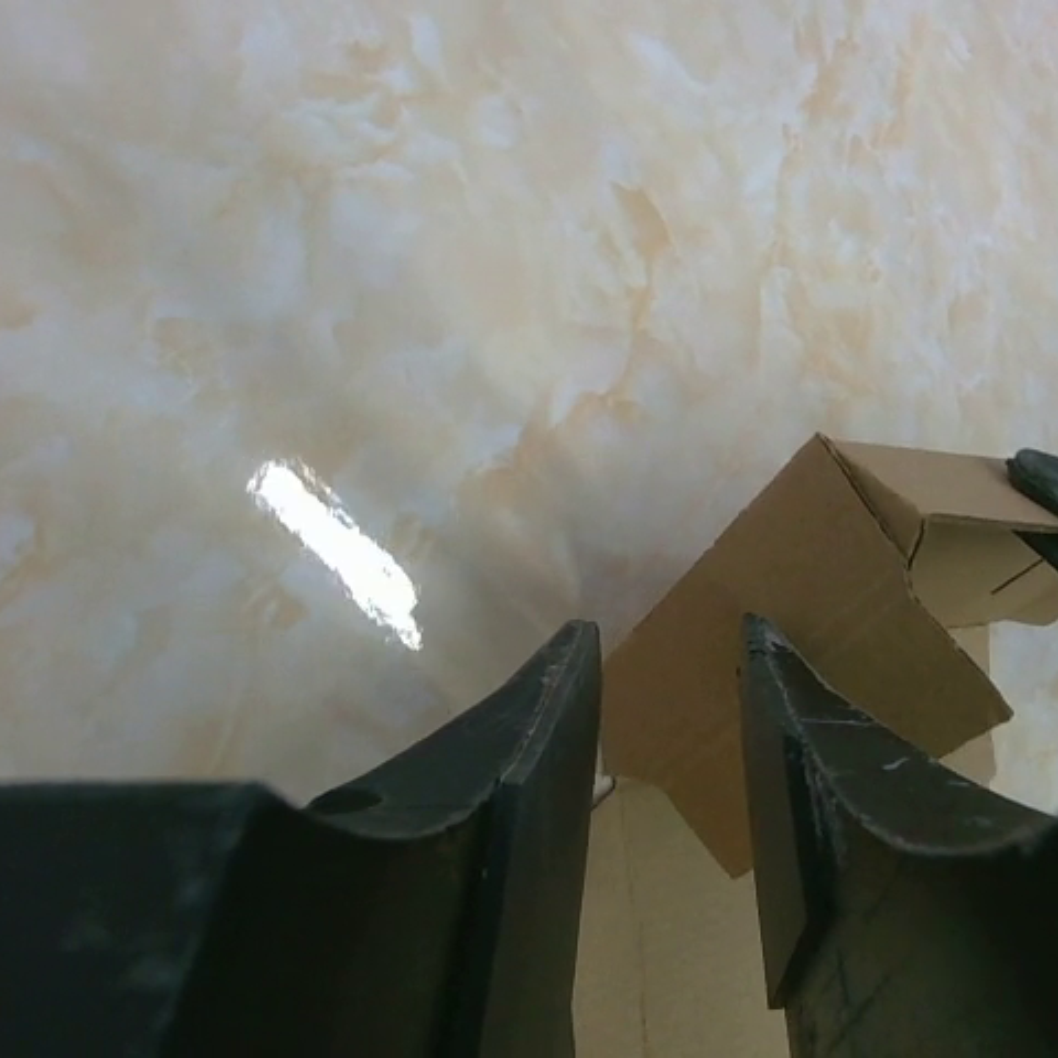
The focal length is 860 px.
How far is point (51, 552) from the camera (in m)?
0.132
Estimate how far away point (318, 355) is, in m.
0.164
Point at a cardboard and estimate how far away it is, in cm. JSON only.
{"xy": [873, 549], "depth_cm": 13.4}
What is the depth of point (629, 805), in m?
0.193
